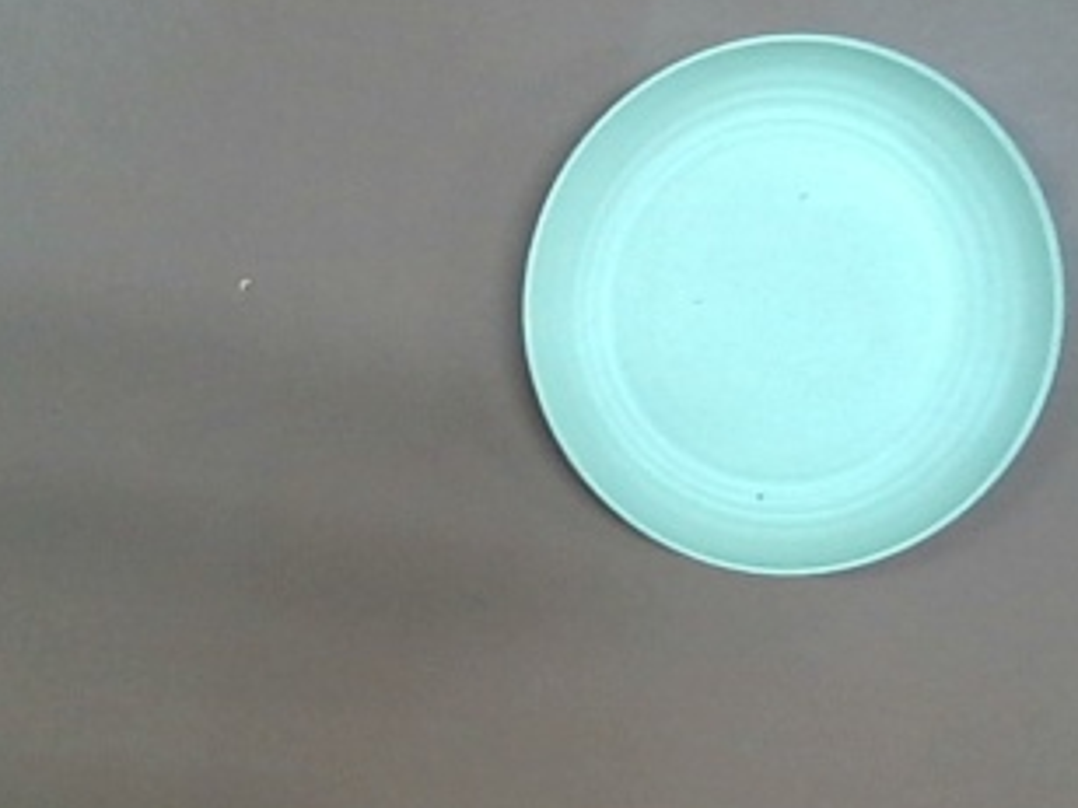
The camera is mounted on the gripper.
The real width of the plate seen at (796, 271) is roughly 226 millimeters.
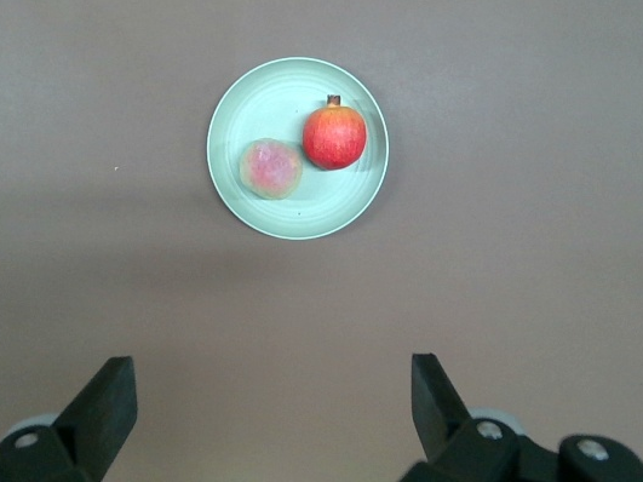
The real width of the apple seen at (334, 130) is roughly 79 millimeters.
